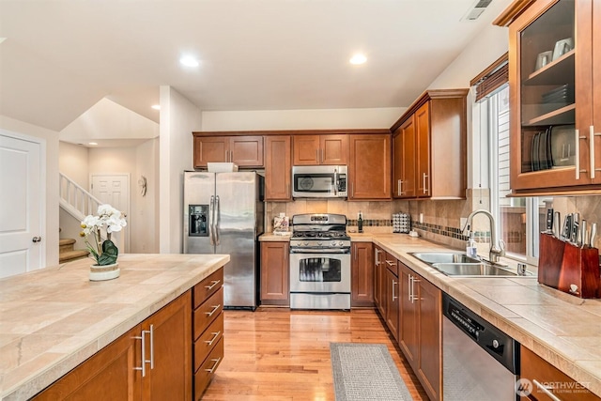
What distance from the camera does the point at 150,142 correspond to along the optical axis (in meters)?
6.16

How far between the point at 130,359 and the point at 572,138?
2012 mm

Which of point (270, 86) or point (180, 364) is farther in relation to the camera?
point (270, 86)

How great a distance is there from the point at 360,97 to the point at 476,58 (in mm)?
1593

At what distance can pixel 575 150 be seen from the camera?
3.86ft

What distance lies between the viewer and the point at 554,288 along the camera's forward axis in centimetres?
140

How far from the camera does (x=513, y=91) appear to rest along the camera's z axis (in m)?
1.51

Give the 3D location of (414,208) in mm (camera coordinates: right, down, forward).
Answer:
(1574, 117, 4000)

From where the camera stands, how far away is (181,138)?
12.3ft

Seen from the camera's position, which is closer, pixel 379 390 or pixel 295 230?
pixel 379 390

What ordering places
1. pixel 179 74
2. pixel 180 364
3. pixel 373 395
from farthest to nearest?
pixel 179 74 > pixel 373 395 > pixel 180 364

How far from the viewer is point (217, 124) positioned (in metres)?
4.45

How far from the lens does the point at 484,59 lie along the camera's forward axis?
2.33 m

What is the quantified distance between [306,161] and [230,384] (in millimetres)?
2763

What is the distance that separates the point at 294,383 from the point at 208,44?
2885 millimetres

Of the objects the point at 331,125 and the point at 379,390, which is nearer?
the point at 379,390

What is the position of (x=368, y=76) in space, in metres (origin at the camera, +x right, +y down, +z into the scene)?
(0.75, -1.37, 3.21)

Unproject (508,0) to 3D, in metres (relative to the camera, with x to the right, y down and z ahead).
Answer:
(1.41, -1.36, 1.97)

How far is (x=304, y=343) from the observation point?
2.82 meters

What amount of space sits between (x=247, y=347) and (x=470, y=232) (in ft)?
7.23

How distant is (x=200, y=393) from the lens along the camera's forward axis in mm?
1856

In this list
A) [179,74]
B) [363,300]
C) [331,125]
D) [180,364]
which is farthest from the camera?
[331,125]

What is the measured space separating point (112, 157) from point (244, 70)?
5.00 m
